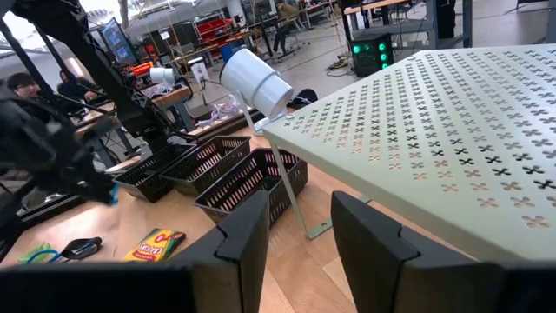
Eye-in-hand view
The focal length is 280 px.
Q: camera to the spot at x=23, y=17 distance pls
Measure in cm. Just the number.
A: 48.3
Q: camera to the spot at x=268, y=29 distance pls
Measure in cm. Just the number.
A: 443.8
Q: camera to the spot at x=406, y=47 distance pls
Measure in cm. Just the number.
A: 341.0
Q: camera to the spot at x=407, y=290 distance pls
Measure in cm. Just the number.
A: 5.7
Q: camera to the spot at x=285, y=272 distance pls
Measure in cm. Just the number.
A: 31.0
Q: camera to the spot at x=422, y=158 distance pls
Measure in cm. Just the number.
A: 15.5
